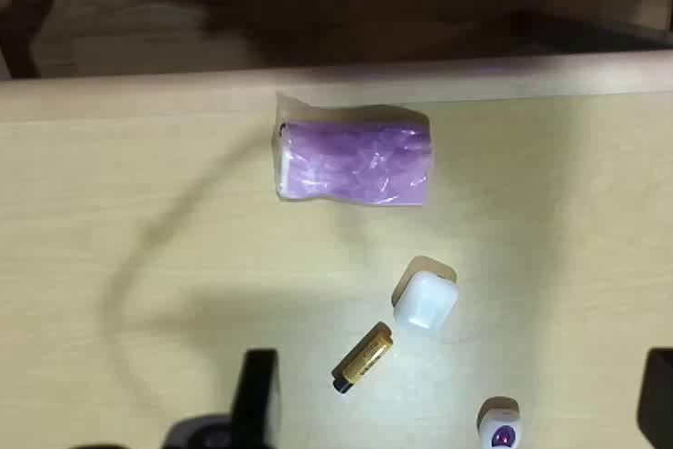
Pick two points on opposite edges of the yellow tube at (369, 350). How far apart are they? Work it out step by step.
Actual span ≈ 7.4 cm
Edges: (334, 386), (390, 329)
Span in the image = sqrt((390 - 334)^2 + (386 - 329)^2) = 80 px
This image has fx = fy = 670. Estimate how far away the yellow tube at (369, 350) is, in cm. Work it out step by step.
Depth = focal length * actual span / span in the image = 670 * 7.4 / 80 = 62.0 cm
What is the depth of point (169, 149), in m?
0.516
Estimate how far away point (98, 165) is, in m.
0.521
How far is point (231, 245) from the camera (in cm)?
55.6
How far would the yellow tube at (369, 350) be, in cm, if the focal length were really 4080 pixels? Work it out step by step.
Depth = focal length * actual span / span in the image = 4080 * 7.4 / 80 = 377.4 cm
